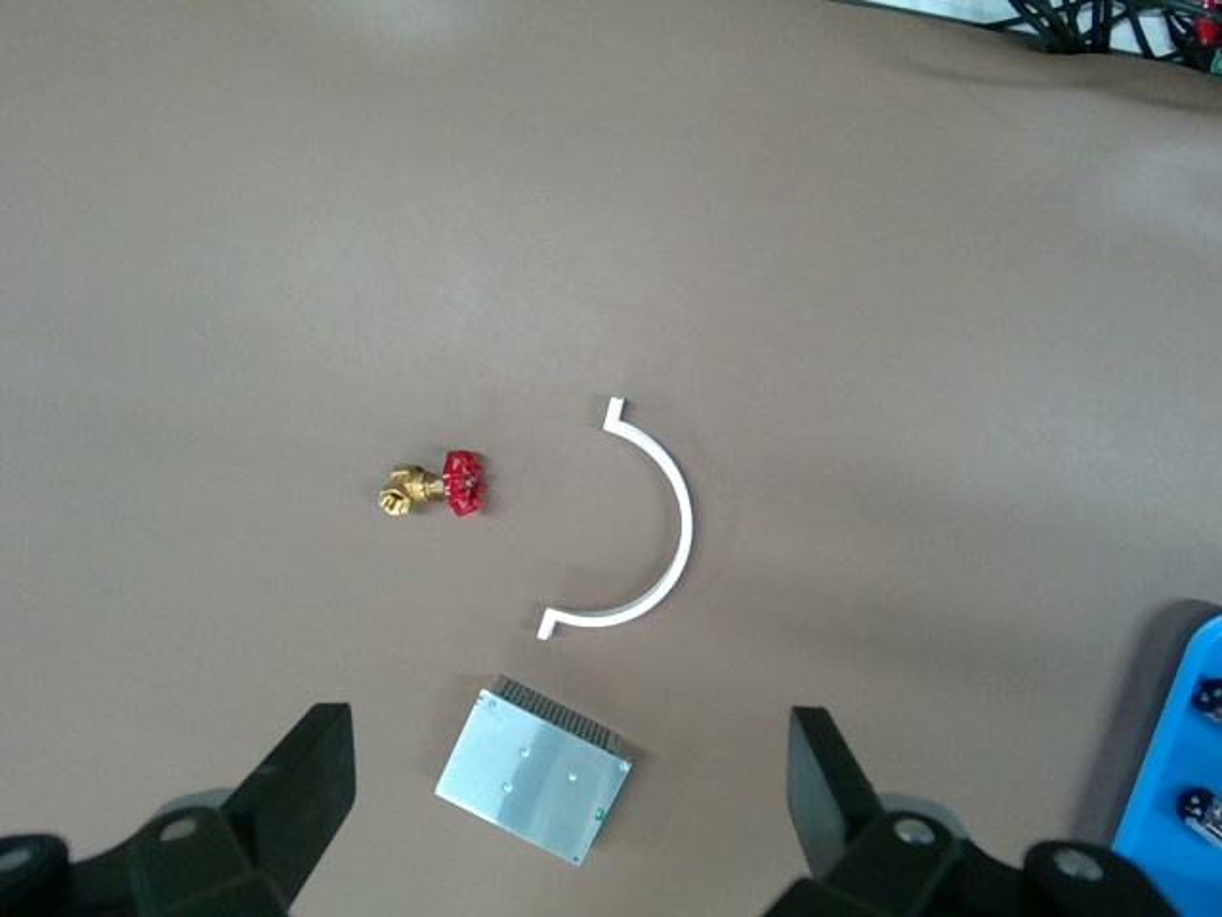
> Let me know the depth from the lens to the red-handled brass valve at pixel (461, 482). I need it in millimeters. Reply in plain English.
The z-distance from the camera to the red-handled brass valve at pixel (461, 482) is 553 mm.
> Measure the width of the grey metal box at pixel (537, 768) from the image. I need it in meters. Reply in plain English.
From the image, the width of the grey metal box at pixel (537, 768) is estimated at 0.128 m.
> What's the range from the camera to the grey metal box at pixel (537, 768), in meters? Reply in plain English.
In this image, the depth of the grey metal box at pixel (537, 768) is roughly 0.576 m.
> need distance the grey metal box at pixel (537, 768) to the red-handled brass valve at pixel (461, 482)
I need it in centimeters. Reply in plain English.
As the crow flies, the grey metal box at pixel (537, 768) to the red-handled brass valve at pixel (461, 482) is 23.2 cm.
